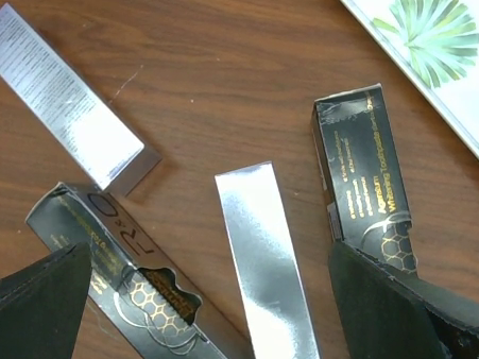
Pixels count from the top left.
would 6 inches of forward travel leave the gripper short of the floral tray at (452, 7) yes
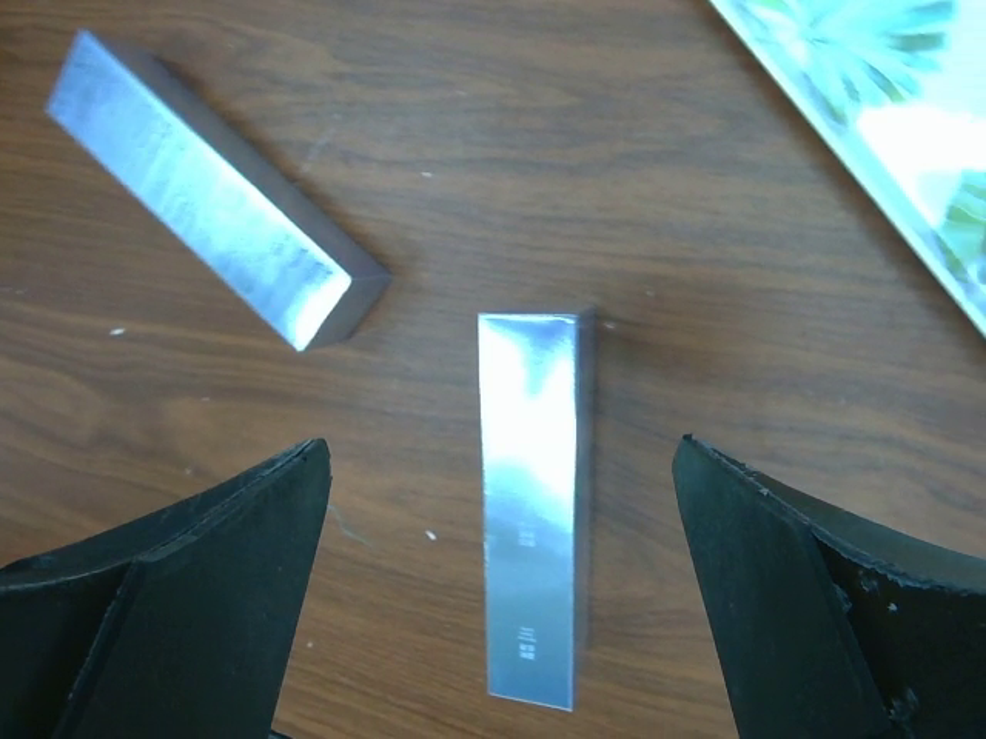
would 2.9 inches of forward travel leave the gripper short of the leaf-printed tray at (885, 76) yes
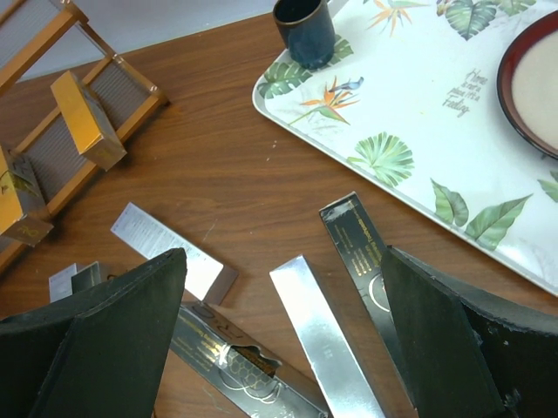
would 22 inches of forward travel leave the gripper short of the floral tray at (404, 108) no
